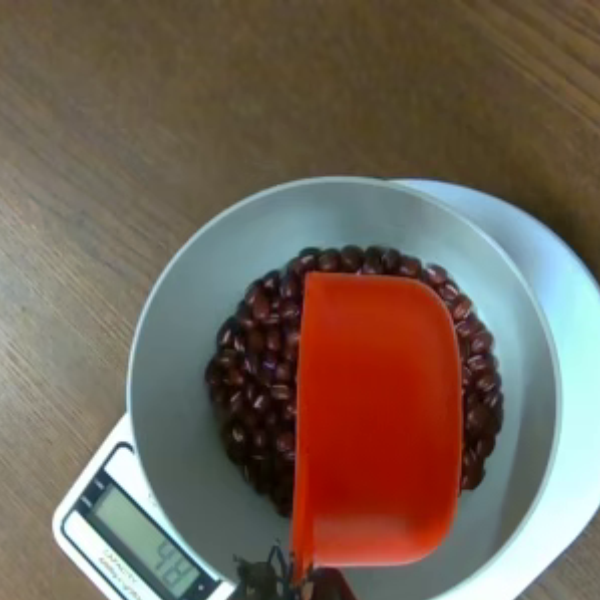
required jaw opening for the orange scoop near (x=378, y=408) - 0.029 m
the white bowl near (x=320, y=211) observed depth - 0.190 m
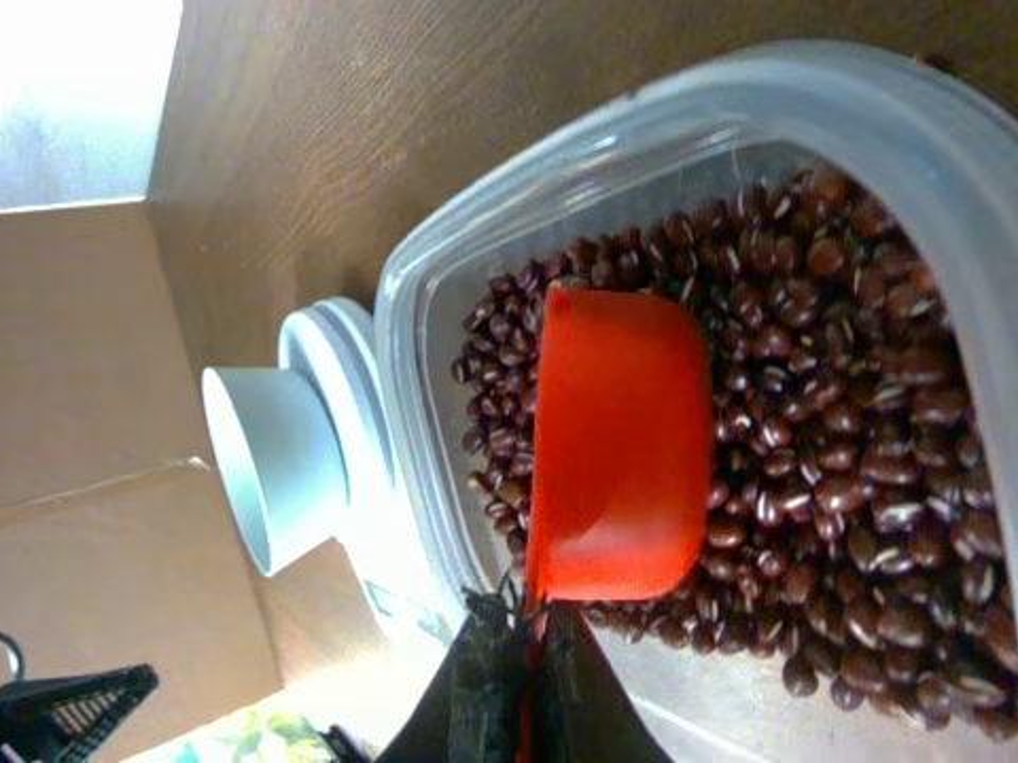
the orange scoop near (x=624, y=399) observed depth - 0.111 m
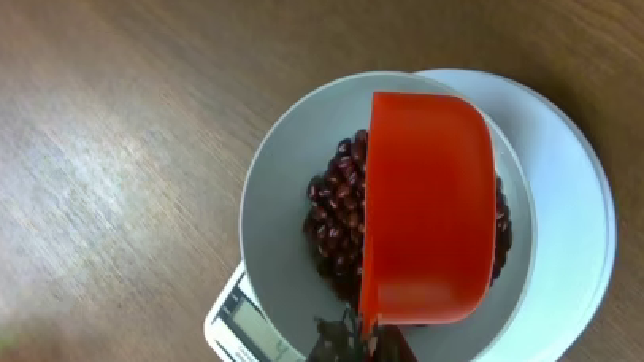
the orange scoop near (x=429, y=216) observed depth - 0.110 m
